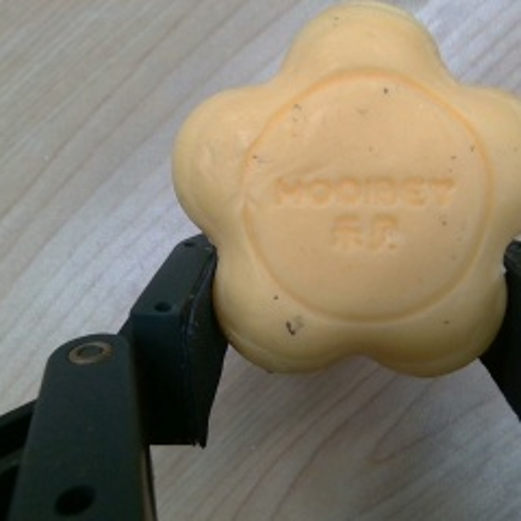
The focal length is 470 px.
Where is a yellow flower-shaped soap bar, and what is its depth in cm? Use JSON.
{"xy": [363, 170], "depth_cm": 6.1}
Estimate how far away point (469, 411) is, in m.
0.126
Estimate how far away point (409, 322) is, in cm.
6.5
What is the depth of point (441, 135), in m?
0.061
